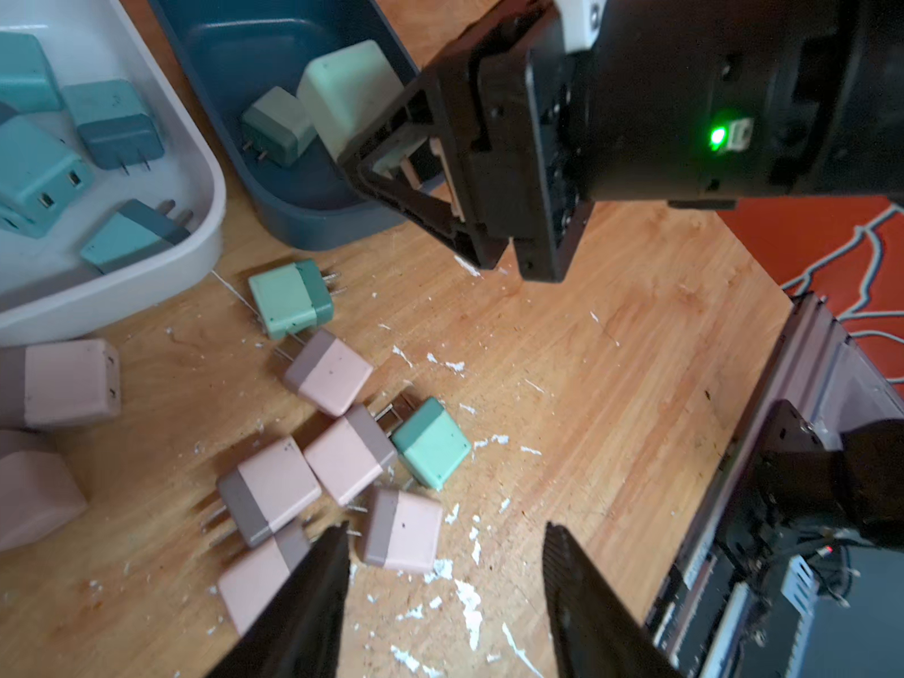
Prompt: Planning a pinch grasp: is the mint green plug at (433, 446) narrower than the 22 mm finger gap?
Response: No

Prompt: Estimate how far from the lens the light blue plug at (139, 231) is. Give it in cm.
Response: The depth is 23.3 cm.

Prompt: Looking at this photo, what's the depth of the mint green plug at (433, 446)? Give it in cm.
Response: Maybe 25.4 cm.

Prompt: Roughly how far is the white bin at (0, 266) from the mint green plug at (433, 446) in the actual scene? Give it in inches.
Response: They're about 11.1 in apart.

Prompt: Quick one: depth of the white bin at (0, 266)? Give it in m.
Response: That's 0.226 m.

